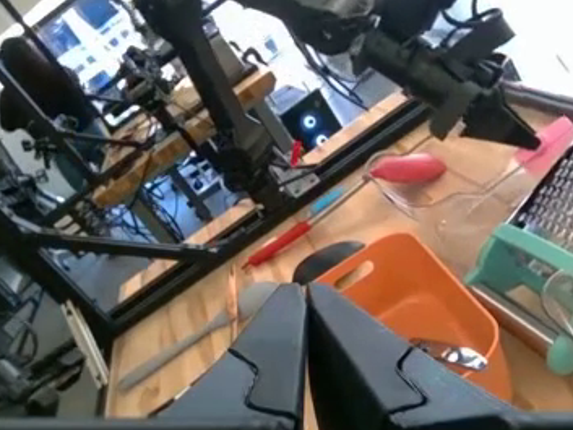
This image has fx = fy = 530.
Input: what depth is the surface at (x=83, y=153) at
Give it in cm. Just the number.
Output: 202.1
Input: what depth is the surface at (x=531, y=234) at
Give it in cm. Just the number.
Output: 42.5
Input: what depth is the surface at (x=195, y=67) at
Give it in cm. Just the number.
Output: 73.3
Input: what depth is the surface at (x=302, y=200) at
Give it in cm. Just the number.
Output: 88.0
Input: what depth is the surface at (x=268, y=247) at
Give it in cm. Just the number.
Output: 80.7
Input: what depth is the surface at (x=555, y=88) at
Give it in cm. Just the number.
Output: 71.3
